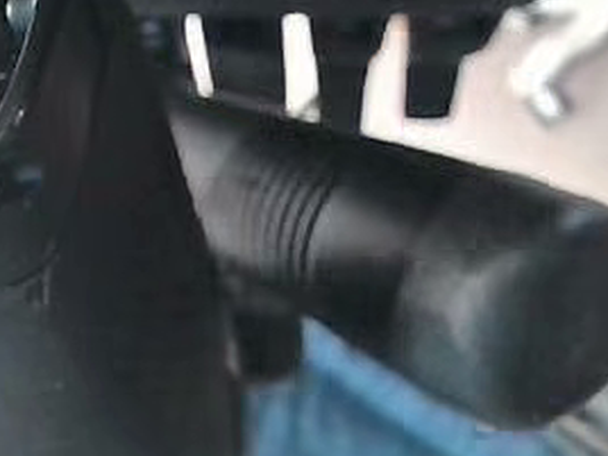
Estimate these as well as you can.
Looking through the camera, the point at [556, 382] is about 0.08 m away.
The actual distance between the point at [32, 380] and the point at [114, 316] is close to 0.01 m.
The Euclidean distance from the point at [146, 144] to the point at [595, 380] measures 0.06 m.
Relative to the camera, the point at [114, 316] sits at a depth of 0.07 m.
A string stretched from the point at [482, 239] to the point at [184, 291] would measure 0.03 m.
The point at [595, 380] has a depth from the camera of 0.08 m.
